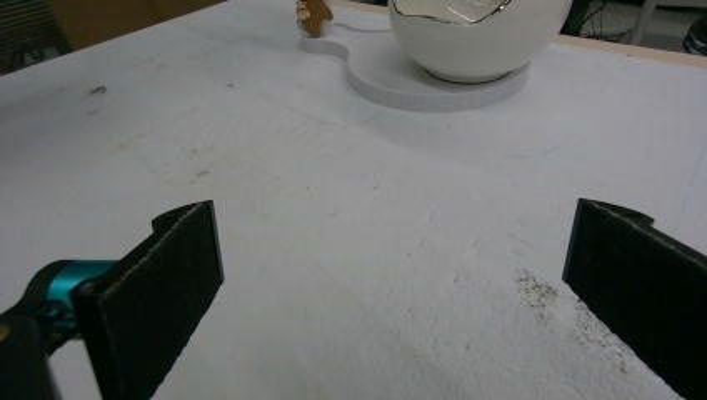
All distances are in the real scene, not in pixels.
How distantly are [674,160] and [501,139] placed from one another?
101 millimetres

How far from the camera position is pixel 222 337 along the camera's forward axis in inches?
6.53

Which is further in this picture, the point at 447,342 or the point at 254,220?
the point at 254,220

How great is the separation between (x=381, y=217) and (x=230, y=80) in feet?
0.835

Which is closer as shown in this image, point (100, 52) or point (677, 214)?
point (677, 214)

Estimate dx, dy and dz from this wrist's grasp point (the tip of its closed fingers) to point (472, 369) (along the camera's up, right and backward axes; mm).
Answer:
(-62, 39, -33)

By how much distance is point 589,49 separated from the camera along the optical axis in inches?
13.76

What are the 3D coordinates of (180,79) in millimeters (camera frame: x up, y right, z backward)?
(131, -188, -393)

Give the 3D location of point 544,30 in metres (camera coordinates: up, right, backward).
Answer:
(0.118, 0.133, -0.251)

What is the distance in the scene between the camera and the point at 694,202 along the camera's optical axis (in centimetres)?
19.7

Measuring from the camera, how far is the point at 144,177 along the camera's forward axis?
0.265 m

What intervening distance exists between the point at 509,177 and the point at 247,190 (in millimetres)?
169

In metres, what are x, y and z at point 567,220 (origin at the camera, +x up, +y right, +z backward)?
(-0.012, 0.117, -0.196)

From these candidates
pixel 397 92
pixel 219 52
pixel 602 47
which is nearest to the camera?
pixel 397 92

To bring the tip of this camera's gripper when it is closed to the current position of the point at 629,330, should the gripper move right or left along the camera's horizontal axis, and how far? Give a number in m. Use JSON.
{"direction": "right", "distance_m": 0.049}

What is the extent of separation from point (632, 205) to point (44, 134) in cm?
46.2

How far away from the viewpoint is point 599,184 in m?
0.214

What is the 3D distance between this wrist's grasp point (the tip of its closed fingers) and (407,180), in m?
0.124

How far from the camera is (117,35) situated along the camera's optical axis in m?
1.574

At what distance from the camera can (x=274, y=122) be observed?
303mm

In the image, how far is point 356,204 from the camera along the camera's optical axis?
0.728 feet

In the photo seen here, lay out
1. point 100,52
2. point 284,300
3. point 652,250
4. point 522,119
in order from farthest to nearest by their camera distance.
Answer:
point 100,52
point 522,119
point 284,300
point 652,250

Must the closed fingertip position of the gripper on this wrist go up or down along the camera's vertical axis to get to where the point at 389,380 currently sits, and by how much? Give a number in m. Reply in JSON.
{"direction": "down", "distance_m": 0.067}

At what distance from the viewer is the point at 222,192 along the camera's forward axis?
24.3 cm

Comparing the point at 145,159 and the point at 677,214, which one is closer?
the point at 677,214

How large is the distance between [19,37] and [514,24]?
2.559 metres

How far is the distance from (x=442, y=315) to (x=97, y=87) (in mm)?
441
